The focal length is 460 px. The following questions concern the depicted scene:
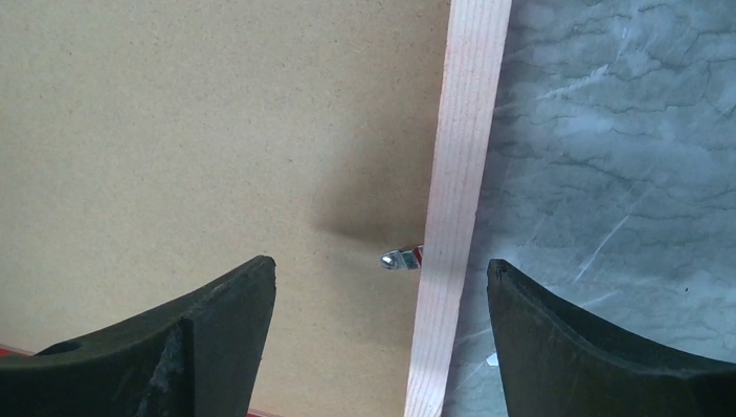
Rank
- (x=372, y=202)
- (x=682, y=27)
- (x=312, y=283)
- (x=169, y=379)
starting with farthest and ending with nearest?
(x=312, y=283) > (x=372, y=202) > (x=682, y=27) > (x=169, y=379)

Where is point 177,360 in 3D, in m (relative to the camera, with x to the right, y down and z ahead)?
(-0.036, 0.029, 0.087)

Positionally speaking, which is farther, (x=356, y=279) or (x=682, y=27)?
(x=356, y=279)

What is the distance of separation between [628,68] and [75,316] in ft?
0.915

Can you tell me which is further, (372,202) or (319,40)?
(372,202)

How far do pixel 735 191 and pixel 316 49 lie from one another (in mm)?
143

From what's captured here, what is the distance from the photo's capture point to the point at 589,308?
16.6cm

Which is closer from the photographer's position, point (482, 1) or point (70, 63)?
point (482, 1)

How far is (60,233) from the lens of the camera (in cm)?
22.2

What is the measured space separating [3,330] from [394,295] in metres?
0.232

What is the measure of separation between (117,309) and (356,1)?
0.649ft

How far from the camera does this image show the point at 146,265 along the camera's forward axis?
22.4 centimetres

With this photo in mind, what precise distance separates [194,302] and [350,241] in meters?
0.087

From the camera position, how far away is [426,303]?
0.176 metres

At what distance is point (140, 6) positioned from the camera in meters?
0.167

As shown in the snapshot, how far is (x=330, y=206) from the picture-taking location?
180mm

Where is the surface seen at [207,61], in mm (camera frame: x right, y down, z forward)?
(-58, -53, 168)

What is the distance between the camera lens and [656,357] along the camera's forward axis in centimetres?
6.7

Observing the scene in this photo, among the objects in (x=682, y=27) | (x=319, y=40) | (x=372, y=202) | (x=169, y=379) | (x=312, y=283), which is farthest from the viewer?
(x=312, y=283)

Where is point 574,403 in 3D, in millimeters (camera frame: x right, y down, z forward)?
(35, 33, 74)

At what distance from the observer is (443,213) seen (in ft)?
0.517

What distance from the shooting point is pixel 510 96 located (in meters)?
0.143

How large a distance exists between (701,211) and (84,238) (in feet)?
0.839
